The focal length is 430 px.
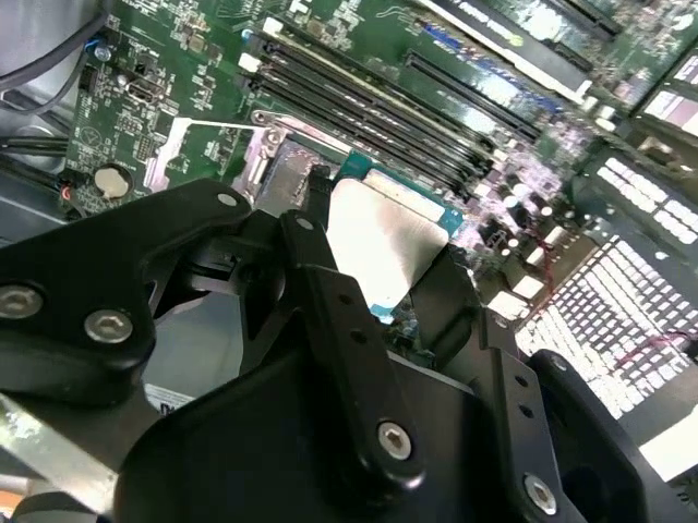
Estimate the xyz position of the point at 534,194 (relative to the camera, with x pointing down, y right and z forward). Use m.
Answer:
(-0.042, 0.120, 0.277)

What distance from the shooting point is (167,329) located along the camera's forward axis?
0.26 m

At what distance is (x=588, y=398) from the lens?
0.331 feet

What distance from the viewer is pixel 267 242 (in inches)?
4.19

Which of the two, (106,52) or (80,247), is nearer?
(80,247)

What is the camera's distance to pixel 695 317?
18.9cm

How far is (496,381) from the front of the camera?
0.293ft

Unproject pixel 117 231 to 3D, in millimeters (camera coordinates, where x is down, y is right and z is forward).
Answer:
(-5, -42, 78)

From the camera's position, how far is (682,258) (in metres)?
0.19

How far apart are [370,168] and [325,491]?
0.10 m

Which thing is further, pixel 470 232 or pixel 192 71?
pixel 470 232

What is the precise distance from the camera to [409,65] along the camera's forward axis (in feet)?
0.75

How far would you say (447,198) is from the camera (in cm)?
27.8

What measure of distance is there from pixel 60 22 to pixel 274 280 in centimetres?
23.2

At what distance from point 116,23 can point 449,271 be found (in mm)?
216

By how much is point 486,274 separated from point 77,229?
27.7 cm

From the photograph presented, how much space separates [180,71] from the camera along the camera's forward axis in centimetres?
23.6

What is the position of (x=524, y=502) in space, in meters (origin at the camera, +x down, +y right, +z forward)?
(0.036, 0.026, 0.063)

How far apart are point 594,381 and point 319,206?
187mm

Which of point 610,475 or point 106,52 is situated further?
point 106,52

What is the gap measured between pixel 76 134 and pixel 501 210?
0.874 ft

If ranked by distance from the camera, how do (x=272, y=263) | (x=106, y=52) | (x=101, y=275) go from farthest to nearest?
1. (x=106, y=52)
2. (x=272, y=263)
3. (x=101, y=275)

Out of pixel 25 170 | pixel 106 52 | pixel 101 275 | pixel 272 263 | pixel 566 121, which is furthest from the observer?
pixel 25 170
